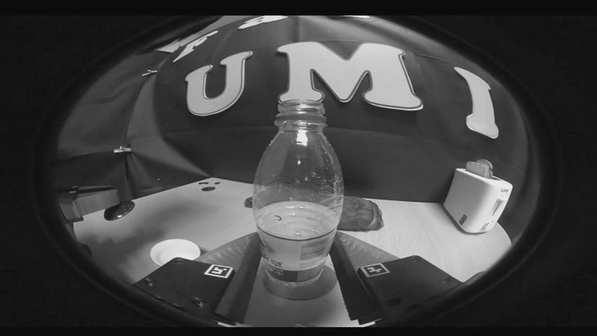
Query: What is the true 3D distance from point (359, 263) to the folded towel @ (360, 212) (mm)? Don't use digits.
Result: Two hundred seventy-three millimetres
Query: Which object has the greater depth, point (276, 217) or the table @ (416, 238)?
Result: The table @ (416, 238)
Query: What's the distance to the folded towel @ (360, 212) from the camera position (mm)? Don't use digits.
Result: Three hundred thirty-two millimetres
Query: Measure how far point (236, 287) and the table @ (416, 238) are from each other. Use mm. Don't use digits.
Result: Three hundred fifty-four millimetres
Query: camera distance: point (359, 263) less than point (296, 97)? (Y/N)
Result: Y
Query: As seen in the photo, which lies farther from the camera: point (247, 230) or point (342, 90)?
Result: Point (342, 90)
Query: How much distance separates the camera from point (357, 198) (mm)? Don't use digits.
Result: Four hundred twenty millimetres
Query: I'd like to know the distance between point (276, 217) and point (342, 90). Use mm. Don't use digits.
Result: Four hundred fifty-four millimetres
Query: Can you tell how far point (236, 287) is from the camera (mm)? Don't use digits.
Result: Fifty-seven millimetres
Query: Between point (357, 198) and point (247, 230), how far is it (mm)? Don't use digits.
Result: Three hundred millimetres
